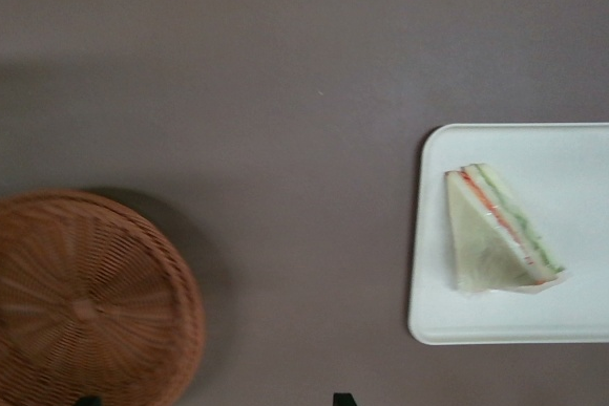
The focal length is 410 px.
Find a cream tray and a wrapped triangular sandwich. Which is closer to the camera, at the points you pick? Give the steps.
Cream tray: pixel (568, 318), depth ≈ 50.7 cm
Wrapped triangular sandwich: pixel (499, 234), depth ≈ 45.3 cm
Compare the depths: 45.3 < 50.7
Closer to the camera: wrapped triangular sandwich
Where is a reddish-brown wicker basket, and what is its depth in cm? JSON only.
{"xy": [68, 302], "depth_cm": 48.4}
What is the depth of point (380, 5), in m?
0.420
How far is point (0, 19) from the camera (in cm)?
42.1
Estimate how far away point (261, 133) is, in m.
0.451
